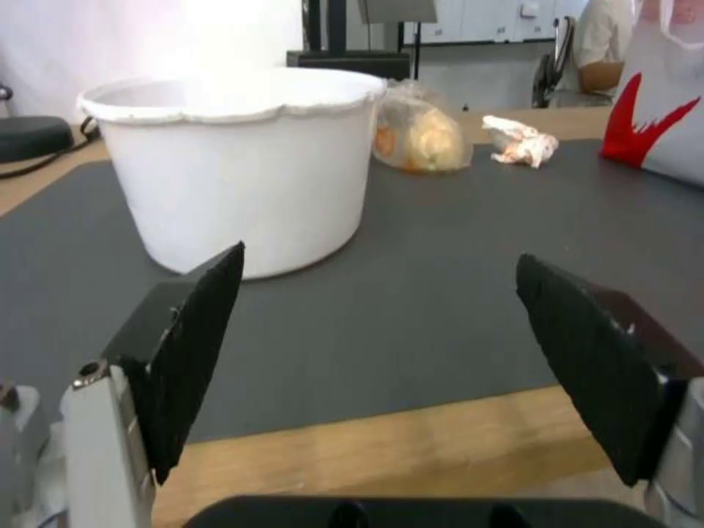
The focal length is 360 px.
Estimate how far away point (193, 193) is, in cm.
21.8
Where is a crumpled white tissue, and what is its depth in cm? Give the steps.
Position in the image: (520, 141)
Endpoints: (492, 138), (554, 152)
Size in the image = √((554 − 492)² + (152 − 138)²) = 64 px
Actual size ≈ 8.0 cm
Distance from the camera = focal length × actual size / size in the image = 360 × 8.0 / 64 = 45.0 cm
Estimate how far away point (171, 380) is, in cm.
8.5
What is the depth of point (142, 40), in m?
0.68
